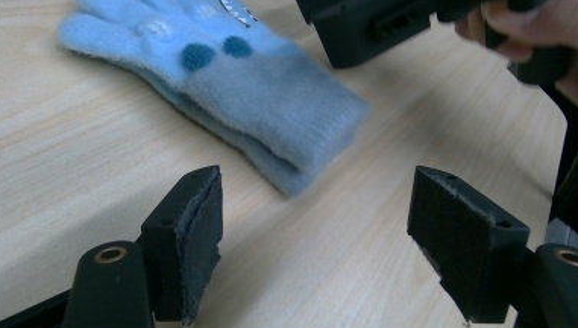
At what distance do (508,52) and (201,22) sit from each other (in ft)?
0.496

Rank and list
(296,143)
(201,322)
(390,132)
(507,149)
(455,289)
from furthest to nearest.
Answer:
1. (507,149)
2. (390,132)
3. (296,143)
4. (201,322)
5. (455,289)

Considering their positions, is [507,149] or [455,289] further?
[507,149]

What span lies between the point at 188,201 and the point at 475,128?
25.5 centimetres

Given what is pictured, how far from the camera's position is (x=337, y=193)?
163 mm

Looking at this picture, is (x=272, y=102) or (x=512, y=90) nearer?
(x=272, y=102)

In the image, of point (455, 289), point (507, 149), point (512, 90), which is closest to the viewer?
point (455, 289)

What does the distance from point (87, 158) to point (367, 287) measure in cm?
12.5

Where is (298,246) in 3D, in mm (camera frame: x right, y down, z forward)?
(4, 35, 139)

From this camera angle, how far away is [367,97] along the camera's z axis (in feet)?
0.701

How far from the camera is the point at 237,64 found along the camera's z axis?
0.135 metres

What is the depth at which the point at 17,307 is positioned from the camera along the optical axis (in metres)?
0.090

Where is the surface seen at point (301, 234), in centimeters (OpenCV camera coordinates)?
(0.5, 3.1, 14.3)

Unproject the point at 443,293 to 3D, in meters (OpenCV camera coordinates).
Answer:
(0.078, 0.065, 0.164)

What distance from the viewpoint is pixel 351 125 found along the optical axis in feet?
0.494

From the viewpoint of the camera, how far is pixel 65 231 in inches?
4.10

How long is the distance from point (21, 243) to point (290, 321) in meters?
0.092

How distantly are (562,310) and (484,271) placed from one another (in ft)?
0.058

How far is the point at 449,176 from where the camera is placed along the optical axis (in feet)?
0.295

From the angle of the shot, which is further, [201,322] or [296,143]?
[296,143]

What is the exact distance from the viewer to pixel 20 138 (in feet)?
0.364

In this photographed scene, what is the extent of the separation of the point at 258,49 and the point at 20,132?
97mm

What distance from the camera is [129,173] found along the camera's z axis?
122 mm
